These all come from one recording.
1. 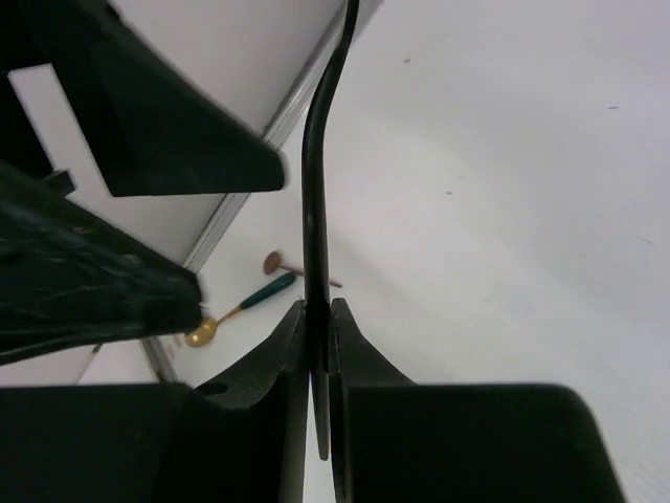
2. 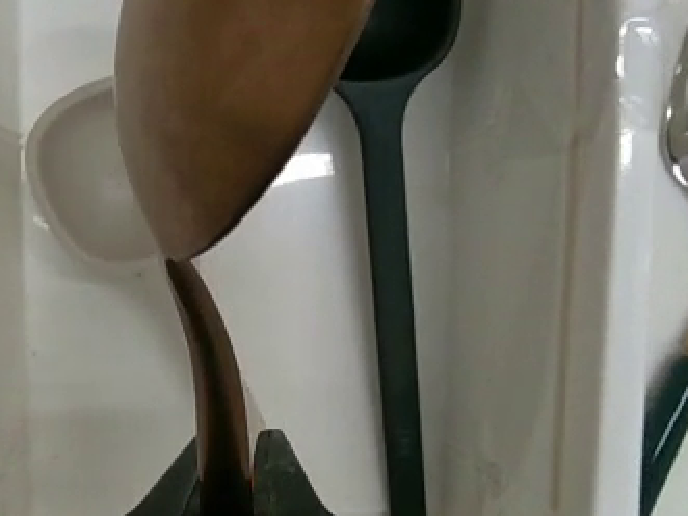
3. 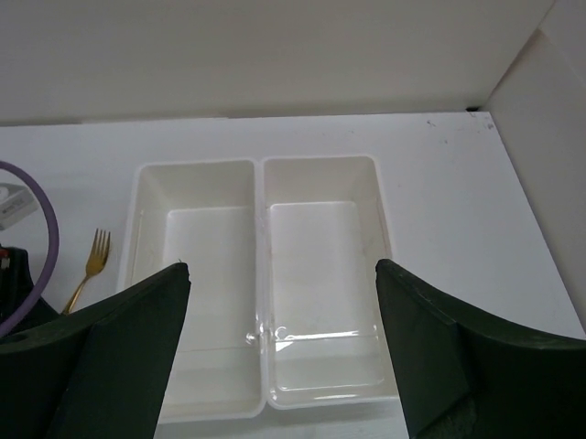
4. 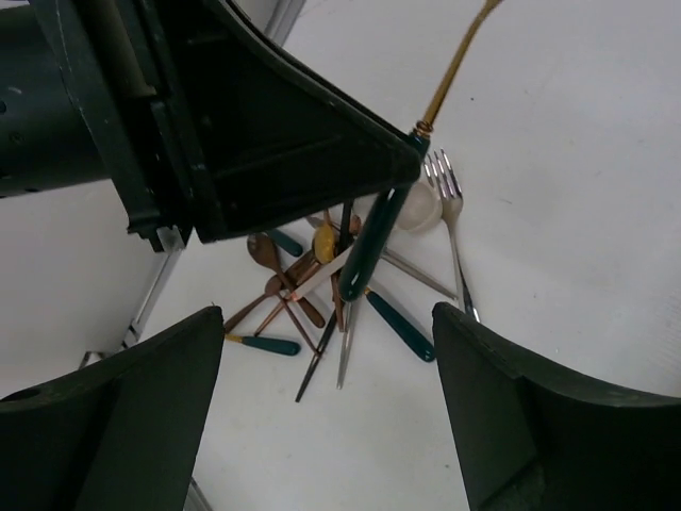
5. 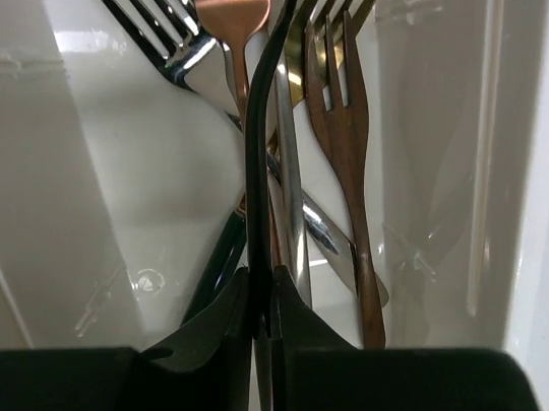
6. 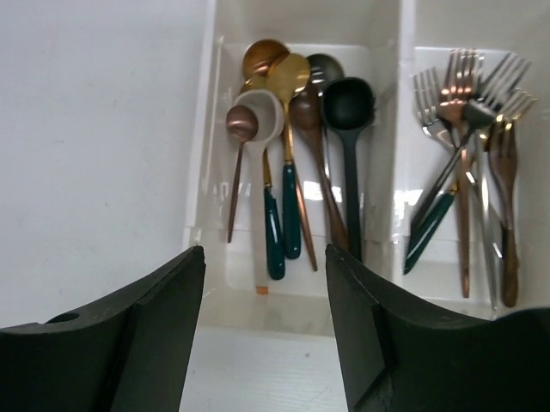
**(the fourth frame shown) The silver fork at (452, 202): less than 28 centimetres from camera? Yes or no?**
No.

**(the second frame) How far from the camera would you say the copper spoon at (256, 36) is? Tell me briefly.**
Close to 8.8 centimetres.

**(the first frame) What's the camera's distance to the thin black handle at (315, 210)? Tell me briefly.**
Maybe 13.6 centimetres.

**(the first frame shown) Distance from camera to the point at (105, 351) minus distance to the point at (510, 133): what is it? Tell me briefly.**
Just about 30.1 centimetres.

